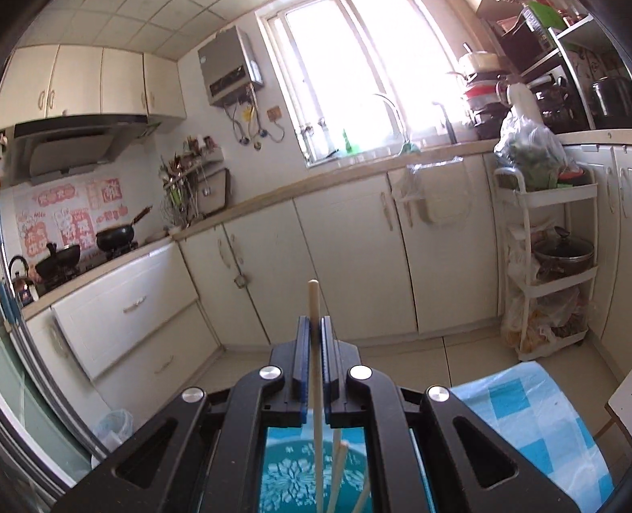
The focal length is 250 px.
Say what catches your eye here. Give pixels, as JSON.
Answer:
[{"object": "white trolley rack", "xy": [549, 267]}, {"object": "basket", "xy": [291, 478]}, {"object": "wooden chopstick", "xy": [314, 304]}]

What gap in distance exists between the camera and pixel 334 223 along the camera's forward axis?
91.5cm

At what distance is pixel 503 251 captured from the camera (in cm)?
72.2

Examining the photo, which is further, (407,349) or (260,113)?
(260,113)

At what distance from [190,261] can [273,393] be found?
4.240ft

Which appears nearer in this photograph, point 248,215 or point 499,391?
point 499,391

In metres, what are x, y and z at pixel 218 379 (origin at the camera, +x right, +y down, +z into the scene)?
(-0.518, 0.648, 1.128)

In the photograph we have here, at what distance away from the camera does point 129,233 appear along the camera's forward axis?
43.33 inches

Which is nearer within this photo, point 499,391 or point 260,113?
point 499,391

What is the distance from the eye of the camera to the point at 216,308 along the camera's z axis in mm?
1248

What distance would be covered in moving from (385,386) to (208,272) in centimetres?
124.2

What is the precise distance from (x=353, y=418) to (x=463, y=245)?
0.894 metres

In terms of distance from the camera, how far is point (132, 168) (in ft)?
4.663

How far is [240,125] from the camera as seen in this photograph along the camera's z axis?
1.408 metres

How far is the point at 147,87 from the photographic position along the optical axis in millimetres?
1110

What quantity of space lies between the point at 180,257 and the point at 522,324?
153.5cm

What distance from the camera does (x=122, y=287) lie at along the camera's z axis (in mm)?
813

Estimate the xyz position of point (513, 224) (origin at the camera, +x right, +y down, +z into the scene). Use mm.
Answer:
(624, -109, 595)
